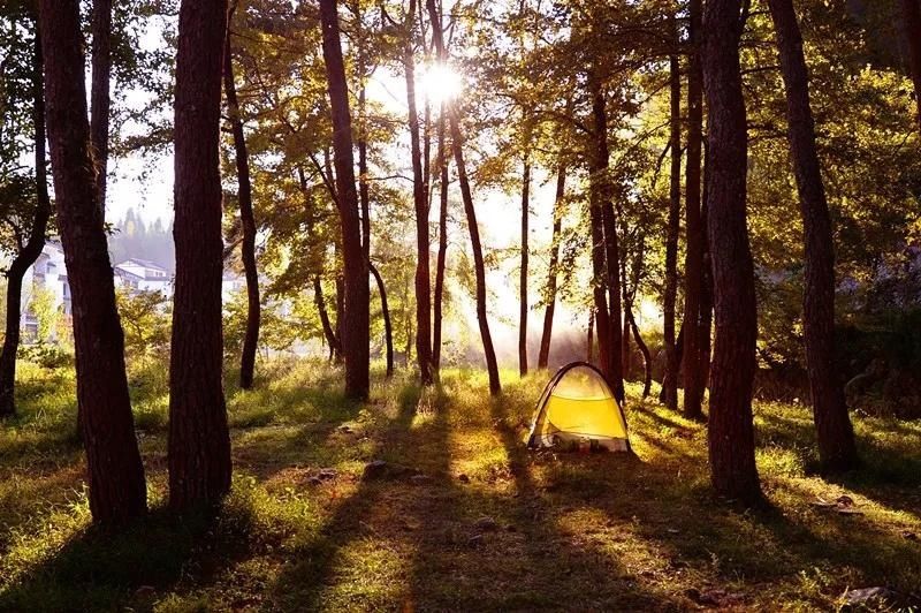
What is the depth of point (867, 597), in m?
4.859
